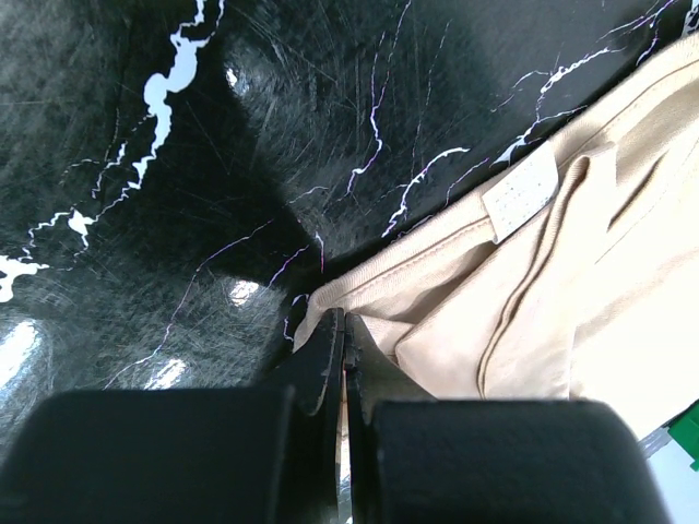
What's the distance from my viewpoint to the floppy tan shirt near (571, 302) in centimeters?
~21.1 centimetres
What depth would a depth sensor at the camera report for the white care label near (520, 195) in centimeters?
~15.1 centimetres
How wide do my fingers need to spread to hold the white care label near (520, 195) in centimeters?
~2.9 centimetres
